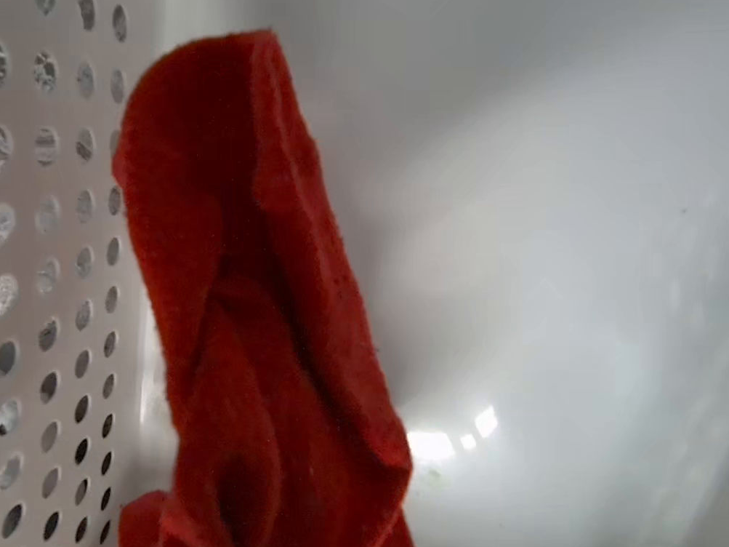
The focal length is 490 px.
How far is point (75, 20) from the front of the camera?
0.102 meters

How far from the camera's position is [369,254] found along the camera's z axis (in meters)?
0.159

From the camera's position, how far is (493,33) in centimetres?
14.7

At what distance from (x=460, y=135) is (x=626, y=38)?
42 millimetres

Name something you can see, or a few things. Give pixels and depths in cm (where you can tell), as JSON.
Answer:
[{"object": "plain red sock", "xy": [248, 302]}, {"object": "white basket", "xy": [38, 108], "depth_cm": 9.5}]

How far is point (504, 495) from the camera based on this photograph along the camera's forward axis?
0.572ft

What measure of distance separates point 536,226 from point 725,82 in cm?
5.0

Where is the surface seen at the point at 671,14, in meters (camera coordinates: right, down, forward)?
(0.071, -0.058, 0.145)

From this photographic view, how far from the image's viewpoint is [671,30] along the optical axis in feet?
0.478

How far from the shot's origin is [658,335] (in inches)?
6.38

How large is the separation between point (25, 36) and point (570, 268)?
0.489ft

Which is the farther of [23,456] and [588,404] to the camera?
[588,404]

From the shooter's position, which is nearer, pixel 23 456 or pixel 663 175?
pixel 23 456

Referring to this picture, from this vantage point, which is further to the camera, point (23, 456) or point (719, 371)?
point (719, 371)

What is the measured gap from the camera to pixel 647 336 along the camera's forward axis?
0.532 feet

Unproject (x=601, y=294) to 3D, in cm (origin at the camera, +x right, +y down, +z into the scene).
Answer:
(6.4, 0.7, 16.0)

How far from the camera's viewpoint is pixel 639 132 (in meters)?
0.151

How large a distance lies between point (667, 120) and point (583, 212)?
2.7cm
